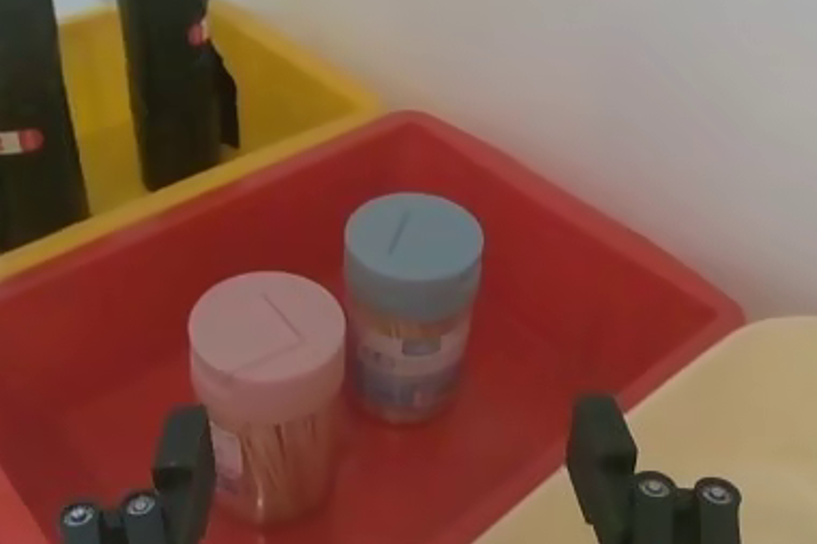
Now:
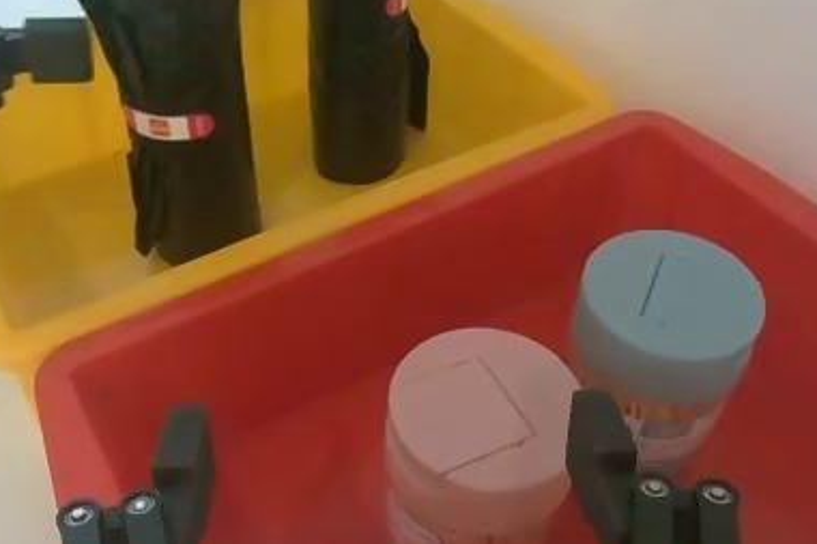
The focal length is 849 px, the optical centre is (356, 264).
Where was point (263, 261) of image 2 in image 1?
[93, 239]
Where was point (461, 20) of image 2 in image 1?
[258, 48]
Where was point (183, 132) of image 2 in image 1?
[15, 146]
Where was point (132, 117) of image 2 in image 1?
out of view
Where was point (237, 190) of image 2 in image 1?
[69, 197]
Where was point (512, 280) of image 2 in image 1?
[310, 256]
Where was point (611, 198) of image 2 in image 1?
[386, 184]
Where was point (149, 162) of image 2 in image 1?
out of view
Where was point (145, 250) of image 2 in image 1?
out of view
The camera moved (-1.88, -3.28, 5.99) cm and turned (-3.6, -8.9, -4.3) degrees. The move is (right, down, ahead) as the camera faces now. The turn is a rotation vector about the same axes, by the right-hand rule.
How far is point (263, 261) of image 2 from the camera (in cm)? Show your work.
In image 1: (93, 239)
Lens distortion: small
With the camera's turn undone = (93, 239) rotated by (3.6, 8.9, 4.3) degrees = (236, 173)
Parallax in y = 173 − 261 = -88 px
Pixels from centre = 173 − 264 = -91 px
Depth = (focal length × move down − pixels from centre × move ahead) ÷ parallax = (849 × (-3.28) − (-91) × 5.99) ÷ (-88) = (-2784.72 − (-545.09)) ÷ (-88) = -2239.63 ÷ (-88) = 25.5 cm
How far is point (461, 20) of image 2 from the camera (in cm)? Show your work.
In image 1: (258, 48)
Lens distortion: small
With the camera's turn undone = (258, 48) rotated by (3.6, 8.9, 4.3) degrees = (408, -11)
Parallax in x = 408 − 461 = -53 px
Pixels from centre = 408 − 356 = 52 px
Depth = (focal length × move right − pixels from centre × move ahead) ÷ parallax = (849 × (-1.88) − 52 × 5.99) ÷ (-53) = (-1596.12 − 311.48) ÷ (-53) = -1907.6 ÷ (-53) = 36.0 cm
